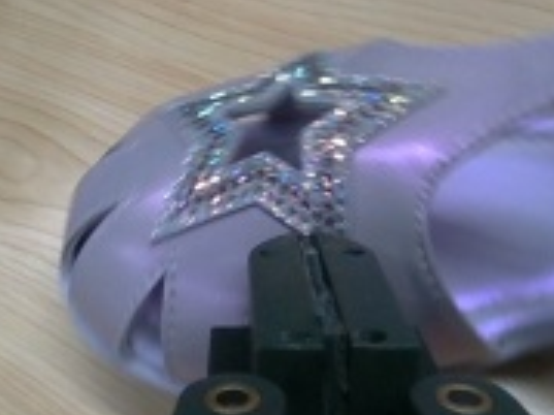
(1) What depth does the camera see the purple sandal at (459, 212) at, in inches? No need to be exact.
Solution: about 4 in
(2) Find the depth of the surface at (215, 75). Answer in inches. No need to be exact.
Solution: about 7 in
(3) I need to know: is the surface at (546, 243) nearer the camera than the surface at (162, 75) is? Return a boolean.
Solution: true
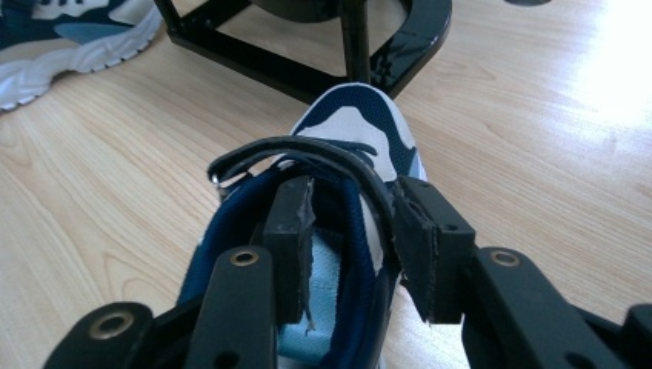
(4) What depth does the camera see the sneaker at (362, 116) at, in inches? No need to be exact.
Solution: about 7 in
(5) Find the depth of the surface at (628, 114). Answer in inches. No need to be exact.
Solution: about 9 in
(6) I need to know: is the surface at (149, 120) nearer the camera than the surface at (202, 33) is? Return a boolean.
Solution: true
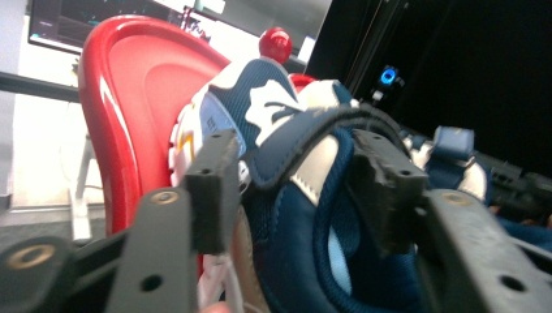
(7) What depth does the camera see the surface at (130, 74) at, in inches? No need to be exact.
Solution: about 7 in
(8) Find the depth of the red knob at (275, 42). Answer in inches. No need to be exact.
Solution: about 10 in
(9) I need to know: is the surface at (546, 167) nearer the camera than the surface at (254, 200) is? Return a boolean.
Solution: false
